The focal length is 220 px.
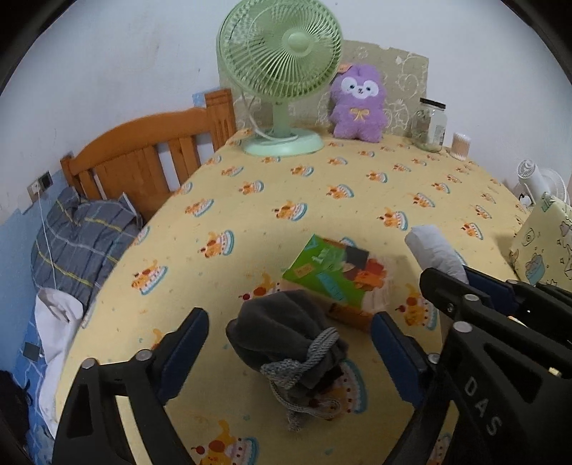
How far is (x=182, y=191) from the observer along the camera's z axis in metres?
0.300

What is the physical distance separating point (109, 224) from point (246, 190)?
0.622 metres

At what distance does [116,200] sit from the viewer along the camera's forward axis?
2.113ft

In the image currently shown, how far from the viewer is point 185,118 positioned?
1.679 feet

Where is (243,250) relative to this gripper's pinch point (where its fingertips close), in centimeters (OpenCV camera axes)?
(-4.0, -3.4, 6.7)

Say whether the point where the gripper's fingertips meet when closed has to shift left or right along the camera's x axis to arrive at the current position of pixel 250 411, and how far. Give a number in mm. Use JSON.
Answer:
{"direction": "left", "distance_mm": 21}

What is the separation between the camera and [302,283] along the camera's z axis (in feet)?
0.443

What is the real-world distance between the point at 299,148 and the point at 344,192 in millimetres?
172

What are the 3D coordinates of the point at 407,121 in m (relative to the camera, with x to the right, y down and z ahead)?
(0.342, -0.372, 0.487)

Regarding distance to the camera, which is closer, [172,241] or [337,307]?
[337,307]

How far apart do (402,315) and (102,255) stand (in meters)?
0.765

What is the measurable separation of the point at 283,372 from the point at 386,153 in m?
0.448

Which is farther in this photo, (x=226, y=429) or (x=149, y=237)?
(x=149, y=237)

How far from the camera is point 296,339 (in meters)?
0.093

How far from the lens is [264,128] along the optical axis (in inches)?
16.86

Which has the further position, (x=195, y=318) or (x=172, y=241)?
(x=172, y=241)

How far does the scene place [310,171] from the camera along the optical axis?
319mm

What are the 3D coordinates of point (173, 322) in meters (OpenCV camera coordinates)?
(-0.086, 0.054, 0.143)

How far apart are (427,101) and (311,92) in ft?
1.018

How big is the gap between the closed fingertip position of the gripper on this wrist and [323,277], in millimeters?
29

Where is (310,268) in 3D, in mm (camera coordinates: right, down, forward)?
(15, 12, 144)

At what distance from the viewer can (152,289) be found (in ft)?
0.542

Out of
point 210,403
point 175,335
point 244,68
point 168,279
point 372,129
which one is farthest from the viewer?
point 372,129

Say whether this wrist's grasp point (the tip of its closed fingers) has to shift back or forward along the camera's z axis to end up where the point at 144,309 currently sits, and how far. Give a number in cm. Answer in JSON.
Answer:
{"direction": "forward", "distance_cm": 1.9}

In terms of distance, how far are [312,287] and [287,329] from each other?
0.139 feet

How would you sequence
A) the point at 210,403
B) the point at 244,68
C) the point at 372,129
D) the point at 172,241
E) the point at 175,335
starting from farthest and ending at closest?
the point at 372,129 > the point at 244,68 > the point at 172,241 > the point at 210,403 > the point at 175,335

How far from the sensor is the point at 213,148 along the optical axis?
0.574 m
